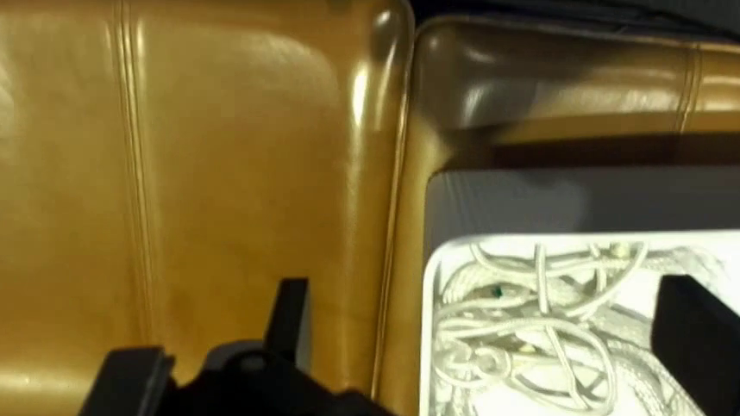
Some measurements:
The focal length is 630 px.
| closer one (point [643, 60], point [103, 391]) | Point [103, 391]. |
| camera depth of point [339, 262] | 53 centimetres. |
| distance camera to point [134, 229] | 53 centimetres. |
| Euclidean point [243, 84]–point [411, 255] | 19 centimetres. |
| point [127, 83] / point [339, 262] distance | 22 centimetres. |
| distance camera to point [411, 255] | 51 centimetres. |
